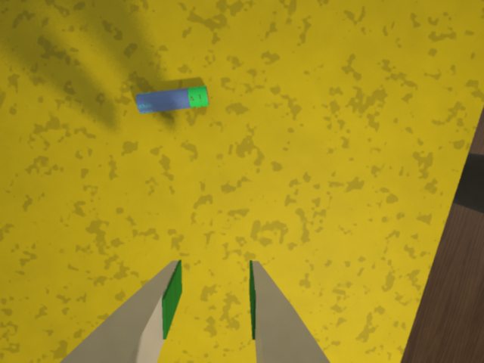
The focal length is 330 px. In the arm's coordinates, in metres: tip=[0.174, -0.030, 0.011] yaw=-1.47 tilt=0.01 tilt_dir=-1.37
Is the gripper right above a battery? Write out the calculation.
Battery: pixel (172, 100)
Going straight down, the gripper lands at: (223, 214)
Error right in the picture ≈ -0.035 m
Error up in the picture ≈ 0.086 m
Picture right, in the arm's axes = (cos(yaw), sin(yaw)) = (cos(-1.47), sin(-1.47)) = (0.101, -0.995)
Picture up, in the arm's axes = (-sin(yaw), cos(yaw)) = (0.995, 0.101)
Move = error right · picture right + error up · picture up = -0.035 · (0.101, -0.995) + 0.086 · (0.995, 0.101) = (0.082, 0.044) m
Target = tip + move = (0.174, -0.030) + (0.082, 0.044) = (0.256, 0.014) m
Distance to move = √(0.082² + 0.044²) = 0.093 m
Lined up (within 0.02 m)? 0.093 ≥ 0.02, so no
